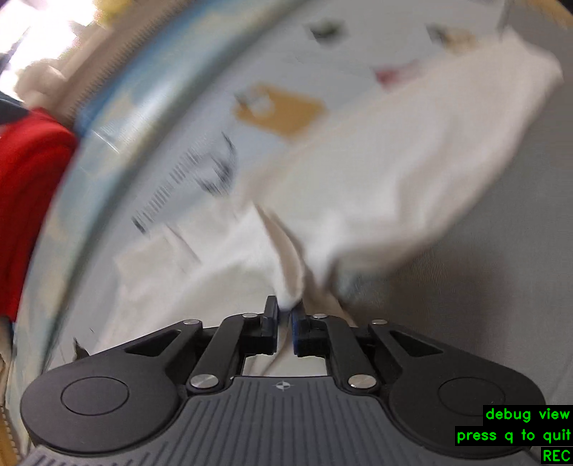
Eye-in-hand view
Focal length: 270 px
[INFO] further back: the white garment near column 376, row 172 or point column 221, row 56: Point column 221, row 56.
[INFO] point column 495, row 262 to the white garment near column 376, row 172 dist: 0.123m.
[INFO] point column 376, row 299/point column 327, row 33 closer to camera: Point column 376, row 299.
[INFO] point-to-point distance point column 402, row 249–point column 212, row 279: 0.141m.
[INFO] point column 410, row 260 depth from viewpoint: 0.180m.
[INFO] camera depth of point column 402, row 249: 0.177m.
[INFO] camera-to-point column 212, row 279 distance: 0.197m.
